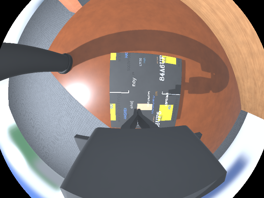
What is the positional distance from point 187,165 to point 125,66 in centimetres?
25.6

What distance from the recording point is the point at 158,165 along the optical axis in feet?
0.091

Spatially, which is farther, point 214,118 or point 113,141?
point 214,118

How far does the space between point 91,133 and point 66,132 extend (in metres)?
0.554

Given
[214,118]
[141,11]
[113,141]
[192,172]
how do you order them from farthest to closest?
[214,118], [141,11], [113,141], [192,172]

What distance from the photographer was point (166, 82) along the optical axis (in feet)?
0.842

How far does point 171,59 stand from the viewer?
0.790 feet

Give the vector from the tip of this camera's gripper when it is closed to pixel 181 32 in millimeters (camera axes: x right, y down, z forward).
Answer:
(209, -318, 108)

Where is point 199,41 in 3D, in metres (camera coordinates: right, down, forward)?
(0.326, -0.276, 0.266)

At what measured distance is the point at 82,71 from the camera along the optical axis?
11.53 inches

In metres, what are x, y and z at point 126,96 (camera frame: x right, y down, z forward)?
(-0.016, -0.007, 0.264)

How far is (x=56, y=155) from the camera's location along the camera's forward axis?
1365 millimetres

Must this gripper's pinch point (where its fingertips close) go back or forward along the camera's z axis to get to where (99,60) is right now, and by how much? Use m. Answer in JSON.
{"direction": "forward", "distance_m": 0.134}

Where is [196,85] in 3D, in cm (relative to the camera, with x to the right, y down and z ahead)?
(28.2, -6.1, 31.1)

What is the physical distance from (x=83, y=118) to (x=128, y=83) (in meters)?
1.175

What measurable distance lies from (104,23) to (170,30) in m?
0.271

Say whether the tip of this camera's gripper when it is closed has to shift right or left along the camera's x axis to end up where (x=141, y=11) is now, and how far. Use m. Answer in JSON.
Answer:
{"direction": "right", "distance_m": 0.032}

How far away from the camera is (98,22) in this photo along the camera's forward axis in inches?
9.80

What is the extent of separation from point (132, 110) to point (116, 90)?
0.080 metres

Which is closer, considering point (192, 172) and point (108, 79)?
point (192, 172)

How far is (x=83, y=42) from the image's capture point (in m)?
0.268

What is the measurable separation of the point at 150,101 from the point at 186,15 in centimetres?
48.1

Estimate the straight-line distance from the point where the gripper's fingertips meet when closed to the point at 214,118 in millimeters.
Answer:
531

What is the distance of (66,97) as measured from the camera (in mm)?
1059

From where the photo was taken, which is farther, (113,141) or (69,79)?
(69,79)

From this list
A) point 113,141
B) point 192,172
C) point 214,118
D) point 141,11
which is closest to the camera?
point 192,172

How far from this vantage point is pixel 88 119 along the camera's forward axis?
113.1 cm
